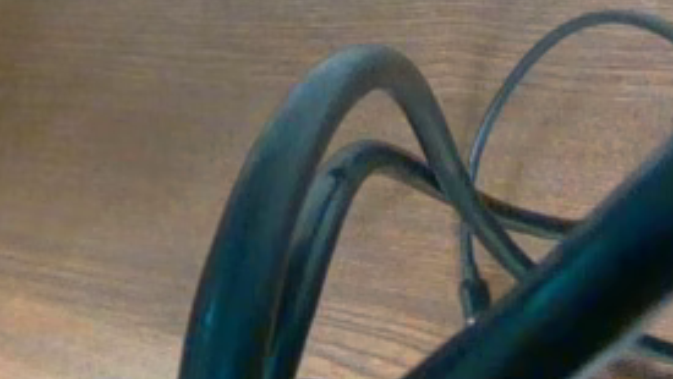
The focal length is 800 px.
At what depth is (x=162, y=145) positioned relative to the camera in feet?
1.798

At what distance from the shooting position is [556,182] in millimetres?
418

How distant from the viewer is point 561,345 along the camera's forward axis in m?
0.065

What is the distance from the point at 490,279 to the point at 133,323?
0.242 meters

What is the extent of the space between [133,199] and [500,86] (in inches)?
10.31

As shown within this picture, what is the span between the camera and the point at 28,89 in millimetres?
631

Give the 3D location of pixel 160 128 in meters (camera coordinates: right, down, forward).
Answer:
(-0.126, -0.043, 0.553)

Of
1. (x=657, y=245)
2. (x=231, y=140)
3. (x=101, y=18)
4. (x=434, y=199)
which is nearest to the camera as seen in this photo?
(x=657, y=245)

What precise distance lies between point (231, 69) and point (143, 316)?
0.580 ft

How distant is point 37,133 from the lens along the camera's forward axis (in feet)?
2.015

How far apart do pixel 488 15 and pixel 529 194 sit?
4.17 inches

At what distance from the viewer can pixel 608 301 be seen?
0.213ft

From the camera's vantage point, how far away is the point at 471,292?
423 millimetres

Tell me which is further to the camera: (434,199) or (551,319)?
(434,199)

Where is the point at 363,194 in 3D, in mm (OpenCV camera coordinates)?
(14, 3, 466)

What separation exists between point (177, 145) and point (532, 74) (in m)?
0.240

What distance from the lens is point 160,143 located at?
55.0cm

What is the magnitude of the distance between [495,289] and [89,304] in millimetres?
287

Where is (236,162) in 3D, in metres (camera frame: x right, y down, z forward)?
(-0.066, -0.018, 0.515)

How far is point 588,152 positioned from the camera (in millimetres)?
415

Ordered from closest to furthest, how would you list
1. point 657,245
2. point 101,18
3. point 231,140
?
point 657,245
point 231,140
point 101,18

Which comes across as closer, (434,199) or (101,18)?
(434,199)

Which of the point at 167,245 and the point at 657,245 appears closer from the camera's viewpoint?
the point at 657,245
